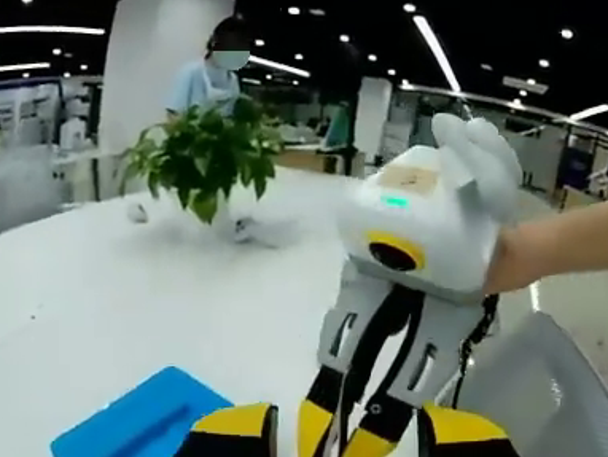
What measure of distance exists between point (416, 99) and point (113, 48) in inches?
176.12

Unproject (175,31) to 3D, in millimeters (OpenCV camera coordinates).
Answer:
(-1232, -1792, 2542)

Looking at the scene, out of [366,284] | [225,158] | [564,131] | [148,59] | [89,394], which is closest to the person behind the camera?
[366,284]

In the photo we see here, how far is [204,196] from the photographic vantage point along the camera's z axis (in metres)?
0.688

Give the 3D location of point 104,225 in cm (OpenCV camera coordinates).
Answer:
(-56.6, -1.5, 82.8)

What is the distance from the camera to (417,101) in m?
5.029

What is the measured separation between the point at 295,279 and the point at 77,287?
425 millimetres

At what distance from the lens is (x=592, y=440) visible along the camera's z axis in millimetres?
131

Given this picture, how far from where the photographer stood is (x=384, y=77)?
510.2 cm

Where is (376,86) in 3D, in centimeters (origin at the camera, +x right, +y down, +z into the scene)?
(114.1, -237.4, 515.9)

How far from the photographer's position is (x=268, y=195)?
4.088ft

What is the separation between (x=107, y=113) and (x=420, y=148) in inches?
142.13

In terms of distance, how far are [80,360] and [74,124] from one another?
313.8cm

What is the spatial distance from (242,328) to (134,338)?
0.162m

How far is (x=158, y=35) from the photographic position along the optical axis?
2.423 m

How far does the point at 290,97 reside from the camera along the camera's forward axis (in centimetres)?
494.2

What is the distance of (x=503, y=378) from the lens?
27.7 centimetres

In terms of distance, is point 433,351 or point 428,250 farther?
point 433,351

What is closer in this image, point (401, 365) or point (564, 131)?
point (401, 365)

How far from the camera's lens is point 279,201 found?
1164 mm

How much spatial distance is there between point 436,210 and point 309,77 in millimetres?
5201

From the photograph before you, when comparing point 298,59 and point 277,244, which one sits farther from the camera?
point 298,59

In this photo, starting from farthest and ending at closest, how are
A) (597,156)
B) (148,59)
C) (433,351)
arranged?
(597,156) > (148,59) > (433,351)
